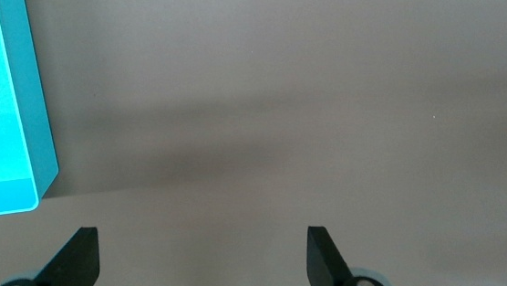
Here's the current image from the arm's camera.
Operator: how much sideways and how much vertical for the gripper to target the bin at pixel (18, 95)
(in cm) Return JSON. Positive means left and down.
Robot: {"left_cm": 26.6, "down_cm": -4.0}
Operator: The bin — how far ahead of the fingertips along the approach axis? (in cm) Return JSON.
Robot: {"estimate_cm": 30.6}
